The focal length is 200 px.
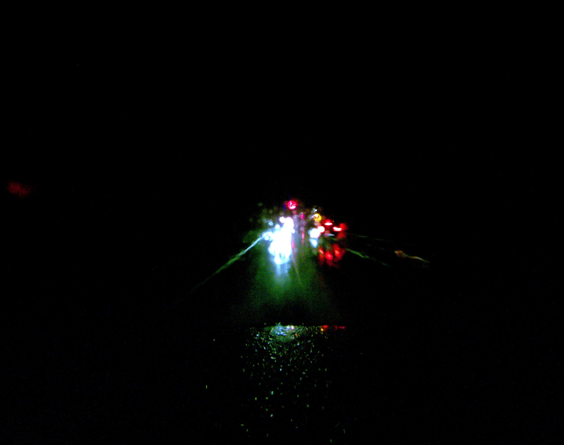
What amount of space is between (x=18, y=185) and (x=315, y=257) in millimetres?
8949

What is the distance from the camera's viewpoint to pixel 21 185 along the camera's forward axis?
427 centimetres

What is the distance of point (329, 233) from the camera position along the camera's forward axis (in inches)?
568

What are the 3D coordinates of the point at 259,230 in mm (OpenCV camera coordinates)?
(-3803, 973, 31352)

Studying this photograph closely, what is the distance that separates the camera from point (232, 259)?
337 inches

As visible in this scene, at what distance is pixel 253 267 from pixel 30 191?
5.95m

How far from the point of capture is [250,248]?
40.2 ft

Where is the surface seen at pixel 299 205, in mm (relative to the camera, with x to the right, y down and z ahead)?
(5641, -6795, 69641)

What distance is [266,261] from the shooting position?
8.30m

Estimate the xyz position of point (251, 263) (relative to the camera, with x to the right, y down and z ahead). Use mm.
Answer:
(-1270, 1554, 7870)

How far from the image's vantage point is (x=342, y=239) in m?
14.3

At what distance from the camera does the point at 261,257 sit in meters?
9.33

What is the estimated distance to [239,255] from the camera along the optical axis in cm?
939

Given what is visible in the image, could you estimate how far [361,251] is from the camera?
10.4 meters
